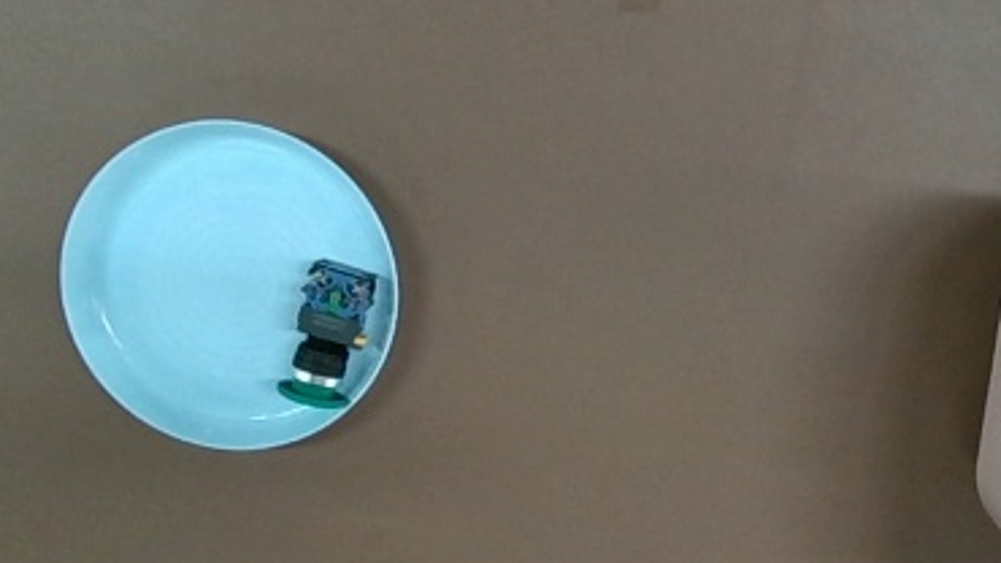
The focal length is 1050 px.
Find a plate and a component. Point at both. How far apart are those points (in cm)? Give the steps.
Plate: at (185, 282), depth ≈ 59.5 cm
Component: at (323, 334), depth ≈ 57.9 cm
Offset across the image ≈ 8.9 cm
Depth offset = 59.5 - 57.9 = 1.6 cm
Distance = √(offset across the image² + depth offset²) = √(8.9² + 1.6²) = 9.0 cm
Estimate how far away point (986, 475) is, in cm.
61.0
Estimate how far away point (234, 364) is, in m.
0.605
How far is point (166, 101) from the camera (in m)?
0.577
